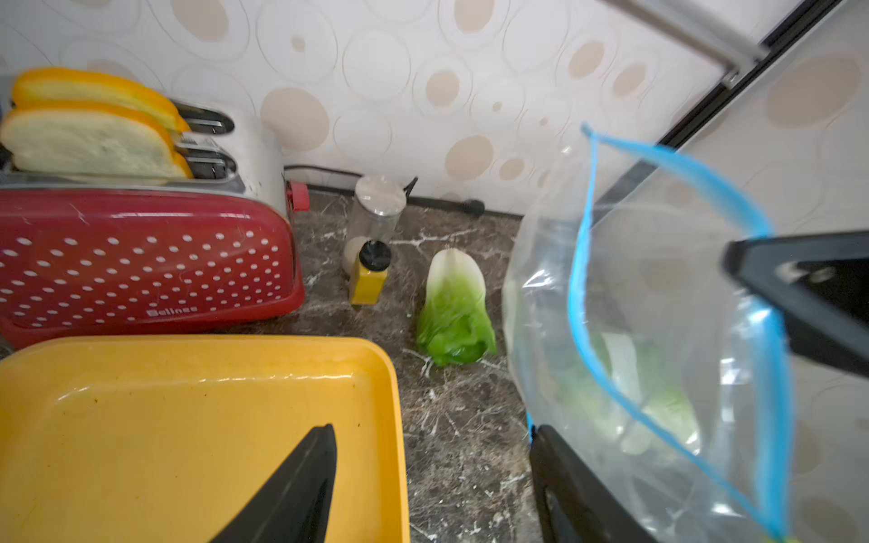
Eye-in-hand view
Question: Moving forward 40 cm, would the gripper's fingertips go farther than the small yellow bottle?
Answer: yes

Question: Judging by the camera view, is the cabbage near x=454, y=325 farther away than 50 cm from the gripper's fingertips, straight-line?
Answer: no

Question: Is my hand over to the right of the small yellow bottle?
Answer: yes

